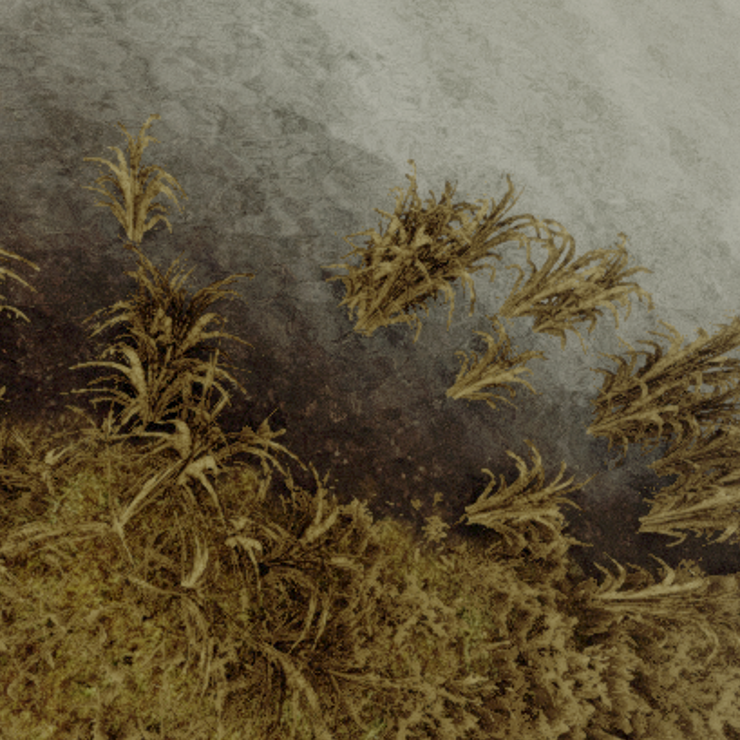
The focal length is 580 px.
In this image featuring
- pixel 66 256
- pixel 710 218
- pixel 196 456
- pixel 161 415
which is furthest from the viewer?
pixel 710 218

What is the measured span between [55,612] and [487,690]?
134 inches

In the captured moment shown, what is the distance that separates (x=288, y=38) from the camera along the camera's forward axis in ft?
22.8

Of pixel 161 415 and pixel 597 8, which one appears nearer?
pixel 161 415

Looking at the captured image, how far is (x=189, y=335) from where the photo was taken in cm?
409

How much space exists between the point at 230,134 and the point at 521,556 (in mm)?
5274

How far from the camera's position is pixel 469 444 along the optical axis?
5.95 meters

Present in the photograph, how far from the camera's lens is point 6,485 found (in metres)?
4.04

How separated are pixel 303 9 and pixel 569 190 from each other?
4400 mm

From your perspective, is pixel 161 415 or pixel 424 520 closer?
pixel 161 415

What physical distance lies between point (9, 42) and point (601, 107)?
829cm

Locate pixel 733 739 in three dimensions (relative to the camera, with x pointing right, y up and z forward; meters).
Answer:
(3.51, -3.52, 5.98)

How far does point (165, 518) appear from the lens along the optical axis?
4.63m

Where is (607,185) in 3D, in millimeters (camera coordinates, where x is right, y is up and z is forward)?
(3532, 2785, 8430)

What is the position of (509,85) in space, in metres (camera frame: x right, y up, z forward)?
(2.10, 4.32, 8.39)

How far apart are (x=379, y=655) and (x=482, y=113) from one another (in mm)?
6840

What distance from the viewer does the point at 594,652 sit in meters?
5.50

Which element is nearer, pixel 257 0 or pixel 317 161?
pixel 317 161

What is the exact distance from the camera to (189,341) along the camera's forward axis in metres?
4.17

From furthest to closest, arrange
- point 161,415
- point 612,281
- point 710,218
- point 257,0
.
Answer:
point 710,218
point 257,0
point 612,281
point 161,415

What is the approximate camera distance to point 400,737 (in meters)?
4.40

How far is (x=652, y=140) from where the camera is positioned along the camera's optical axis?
367 inches

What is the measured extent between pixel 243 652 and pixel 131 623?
85 cm
